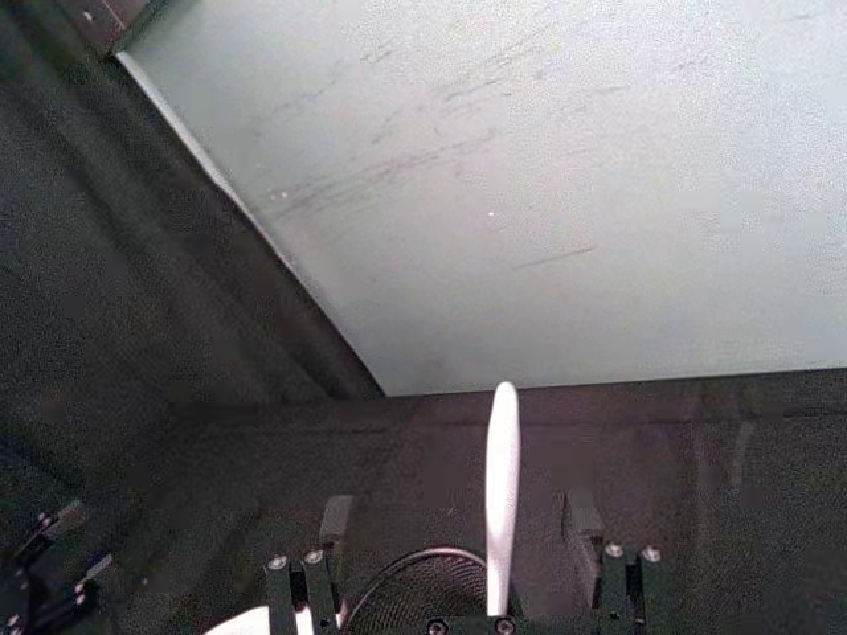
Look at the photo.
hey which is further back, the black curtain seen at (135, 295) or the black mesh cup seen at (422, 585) the black curtain
